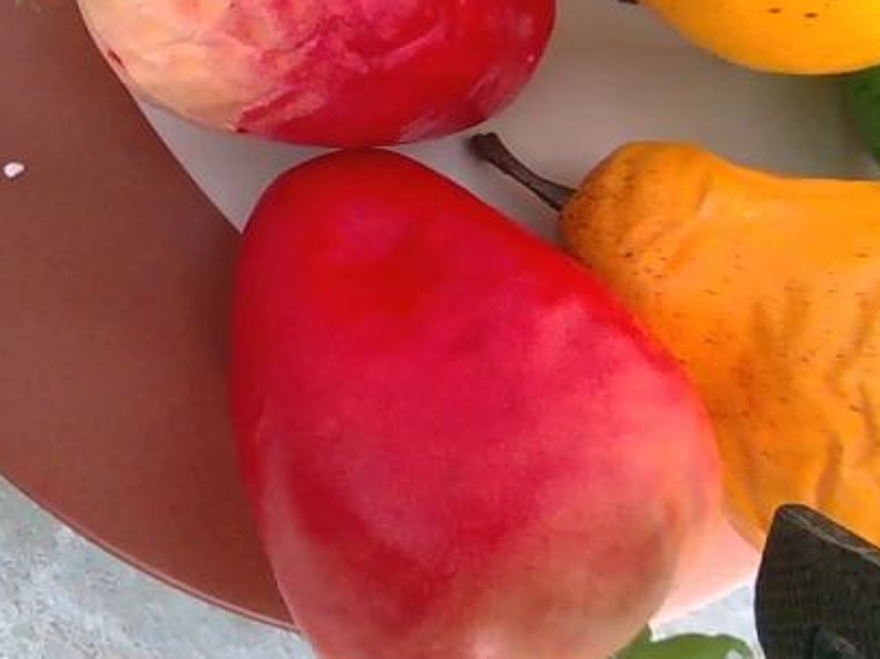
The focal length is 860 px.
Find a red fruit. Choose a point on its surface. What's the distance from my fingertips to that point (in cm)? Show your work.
Where the fingertips would meet: at (374, 555), depth ≈ 9.6 cm
Red fruit: at (479, 454), depth ≈ 9.5 cm
Ahead = object depth - fingertip depth = 9.5 - 9.6 = -0.1 cm
Right of the fingertips ≈ 1.2 cm
Down from the fingertips ≈ -1.1 cm
Distance = sqrt(ahead^2 + right^2 + down^2) = sqrt((-0.1)^2 + 1.2^2 + (-1.1)^2) = 1.6 cm
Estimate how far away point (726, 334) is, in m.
0.117
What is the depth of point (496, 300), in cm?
10.3
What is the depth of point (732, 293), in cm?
11.8
